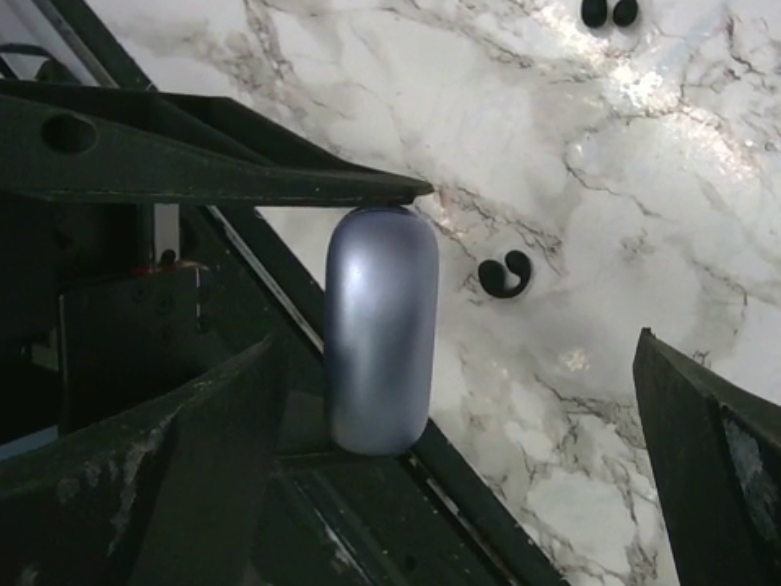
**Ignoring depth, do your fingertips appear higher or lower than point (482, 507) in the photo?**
higher

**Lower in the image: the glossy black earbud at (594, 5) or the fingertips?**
the fingertips

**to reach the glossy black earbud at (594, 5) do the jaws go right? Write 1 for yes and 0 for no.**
1

